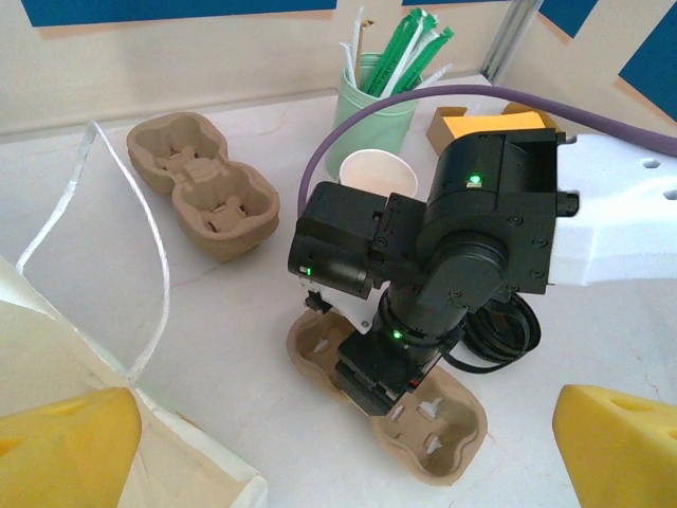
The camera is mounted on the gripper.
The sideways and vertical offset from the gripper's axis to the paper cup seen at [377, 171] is 40 mm right and 53 mm down.
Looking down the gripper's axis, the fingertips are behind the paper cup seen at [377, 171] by 409 mm.
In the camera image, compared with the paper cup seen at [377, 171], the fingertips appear lower.
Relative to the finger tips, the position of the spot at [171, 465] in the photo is lower.
